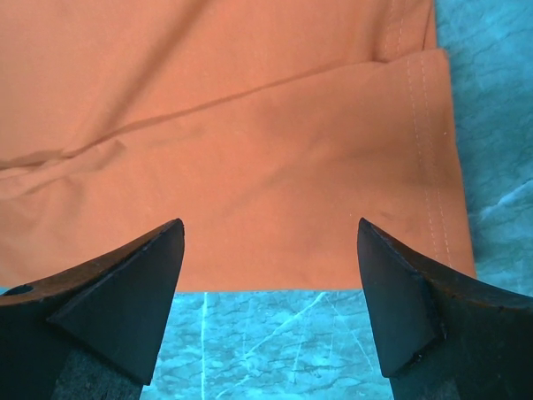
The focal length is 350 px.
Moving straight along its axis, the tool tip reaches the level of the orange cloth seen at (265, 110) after 7.7 cm.
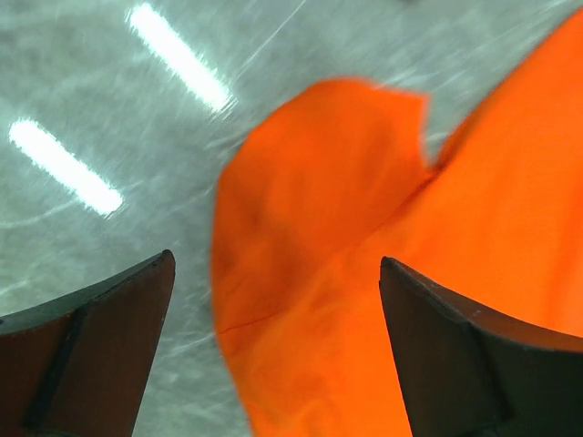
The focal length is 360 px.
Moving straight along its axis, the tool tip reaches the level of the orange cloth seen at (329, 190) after 11.0 cm.
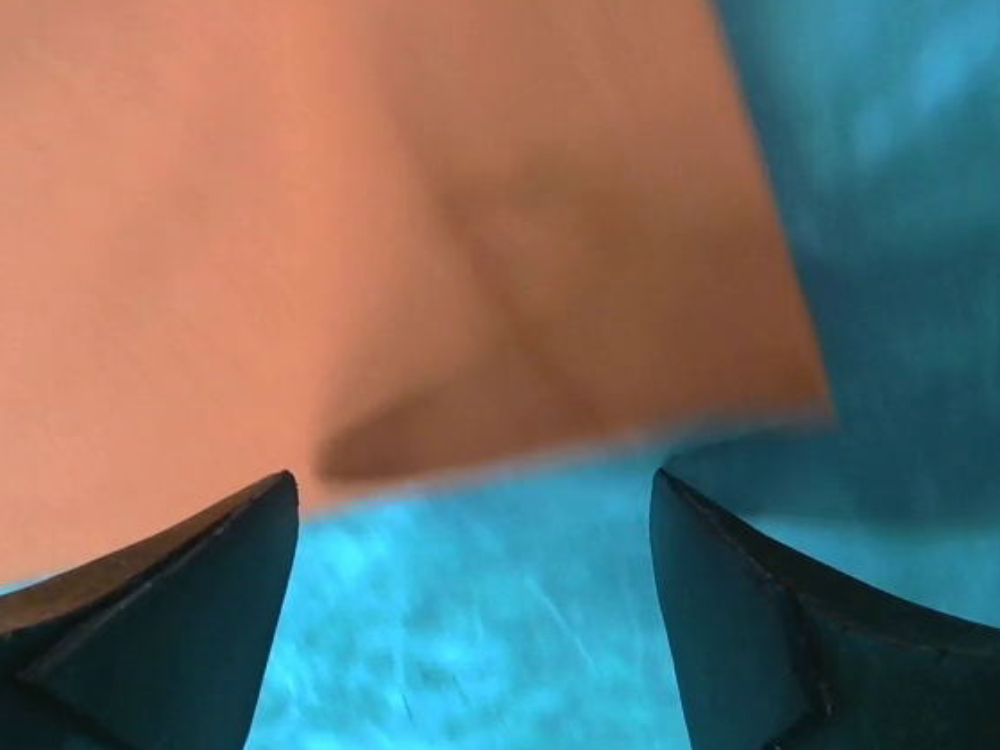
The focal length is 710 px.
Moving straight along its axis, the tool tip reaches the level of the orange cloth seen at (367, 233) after 3.2 cm.
